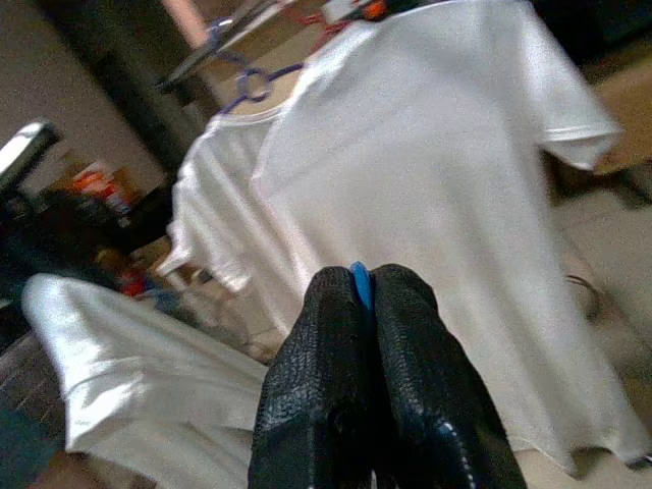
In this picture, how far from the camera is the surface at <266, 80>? 57.5 centimeters.
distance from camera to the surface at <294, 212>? 55.9 centimeters.
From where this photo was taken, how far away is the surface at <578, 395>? 63.1 centimeters.
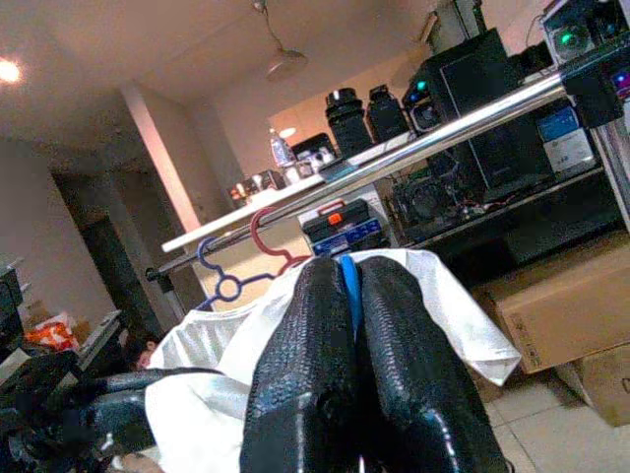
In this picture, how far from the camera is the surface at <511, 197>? 101.6 centimeters.
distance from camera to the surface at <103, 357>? 22.8 centimeters.
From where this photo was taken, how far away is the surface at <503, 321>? 106.8 centimeters.
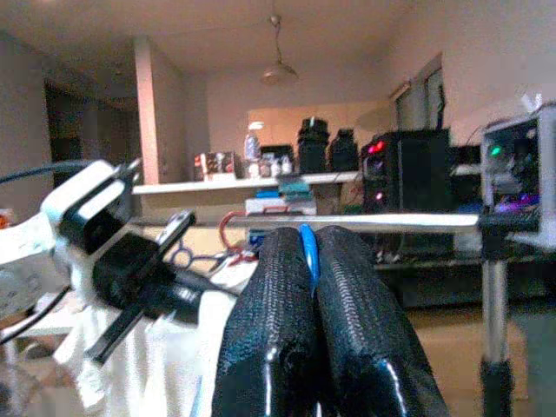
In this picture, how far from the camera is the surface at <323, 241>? 8.5 centimeters.
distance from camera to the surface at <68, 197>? 23.0 centimeters.
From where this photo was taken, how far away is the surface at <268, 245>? 8.2 centimeters.
